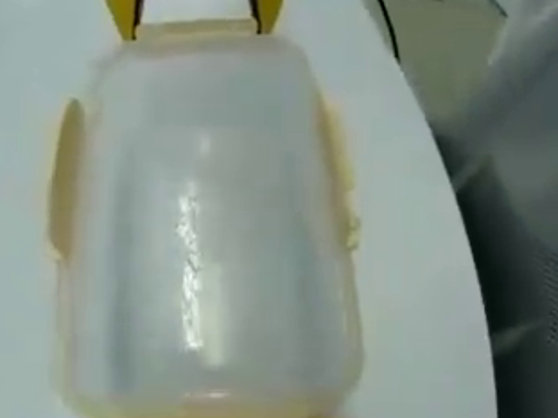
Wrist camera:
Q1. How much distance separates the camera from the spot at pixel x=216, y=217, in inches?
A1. 7.9 in.

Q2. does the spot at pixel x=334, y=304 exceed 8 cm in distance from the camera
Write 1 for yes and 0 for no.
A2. 1

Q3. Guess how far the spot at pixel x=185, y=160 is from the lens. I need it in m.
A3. 0.212 m.

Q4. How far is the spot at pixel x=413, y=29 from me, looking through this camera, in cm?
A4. 162.3 cm.

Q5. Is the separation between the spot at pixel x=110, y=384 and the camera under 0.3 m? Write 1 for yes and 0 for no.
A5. 1

